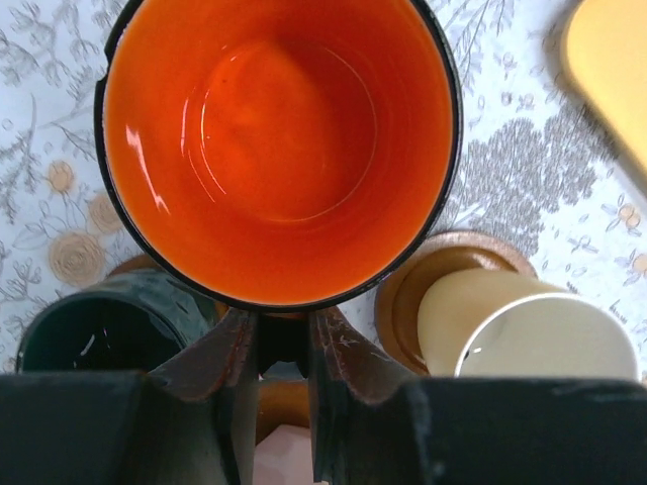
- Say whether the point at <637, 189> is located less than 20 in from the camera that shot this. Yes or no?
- yes
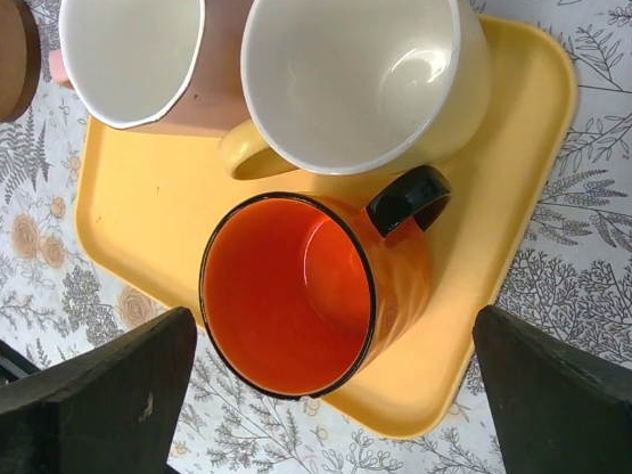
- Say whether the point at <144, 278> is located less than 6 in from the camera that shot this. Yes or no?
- no
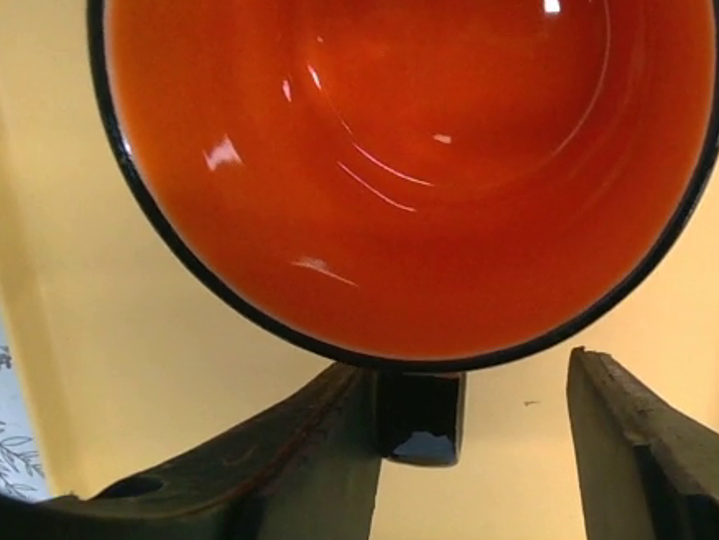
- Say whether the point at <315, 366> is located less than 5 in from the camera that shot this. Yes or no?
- no
